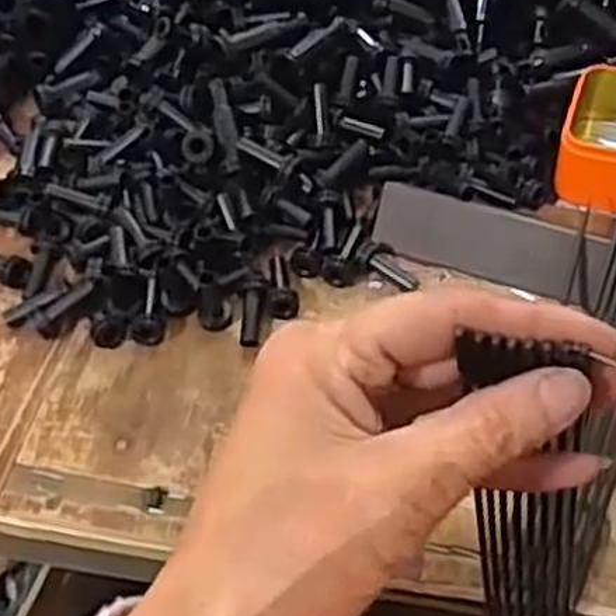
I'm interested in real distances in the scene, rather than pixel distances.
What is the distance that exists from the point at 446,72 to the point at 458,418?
37.9 centimetres

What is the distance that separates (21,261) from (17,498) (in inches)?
5.26

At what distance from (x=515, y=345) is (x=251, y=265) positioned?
0.298 m

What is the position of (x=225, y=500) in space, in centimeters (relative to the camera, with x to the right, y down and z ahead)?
(-2.0, 4.8, 24.3)

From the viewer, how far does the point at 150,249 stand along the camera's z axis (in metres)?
0.537

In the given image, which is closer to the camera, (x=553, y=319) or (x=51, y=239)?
(x=553, y=319)

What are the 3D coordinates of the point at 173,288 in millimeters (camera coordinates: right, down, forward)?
(-72, -11, 521)

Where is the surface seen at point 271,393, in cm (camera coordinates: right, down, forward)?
(-0.9, 2.2, 25.1)

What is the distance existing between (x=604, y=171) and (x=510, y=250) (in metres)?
0.080

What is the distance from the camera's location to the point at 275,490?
9.39 inches

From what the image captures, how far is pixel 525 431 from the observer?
0.245 m

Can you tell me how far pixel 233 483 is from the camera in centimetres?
24.4

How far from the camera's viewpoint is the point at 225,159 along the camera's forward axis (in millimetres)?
546

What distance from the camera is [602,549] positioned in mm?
431

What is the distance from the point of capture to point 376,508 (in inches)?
9.08

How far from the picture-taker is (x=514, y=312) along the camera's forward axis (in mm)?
249

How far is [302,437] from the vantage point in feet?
0.799

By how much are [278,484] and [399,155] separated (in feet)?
1.125
